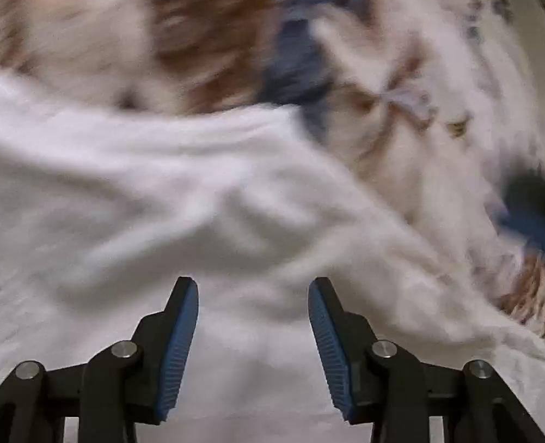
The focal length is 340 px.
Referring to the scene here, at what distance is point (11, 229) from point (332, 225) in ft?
0.481

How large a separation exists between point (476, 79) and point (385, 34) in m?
0.100

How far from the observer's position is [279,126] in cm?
15.2

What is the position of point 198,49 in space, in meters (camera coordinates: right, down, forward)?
(-0.033, -0.078, 0.134)

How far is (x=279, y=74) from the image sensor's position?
0.498 feet

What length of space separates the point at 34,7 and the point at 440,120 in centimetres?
24.2

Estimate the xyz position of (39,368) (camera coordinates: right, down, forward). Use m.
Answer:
(-0.056, 0.037, 0.061)

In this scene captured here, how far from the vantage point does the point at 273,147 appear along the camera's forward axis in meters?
0.150

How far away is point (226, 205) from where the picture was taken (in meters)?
0.139

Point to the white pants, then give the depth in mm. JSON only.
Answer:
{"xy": [20, 231], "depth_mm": 105}

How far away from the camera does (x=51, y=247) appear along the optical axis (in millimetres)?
111

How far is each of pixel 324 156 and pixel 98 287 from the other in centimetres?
12.1

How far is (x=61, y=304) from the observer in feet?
0.376

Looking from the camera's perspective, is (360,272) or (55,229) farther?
(360,272)

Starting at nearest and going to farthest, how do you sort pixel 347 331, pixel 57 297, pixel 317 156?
pixel 347 331
pixel 57 297
pixel 317 156

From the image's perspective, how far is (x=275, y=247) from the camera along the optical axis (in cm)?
15.3

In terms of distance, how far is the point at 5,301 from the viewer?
103mm

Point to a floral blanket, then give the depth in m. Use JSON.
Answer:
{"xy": [140, 7], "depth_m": 0.118}

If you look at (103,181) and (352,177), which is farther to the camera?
(352,177)
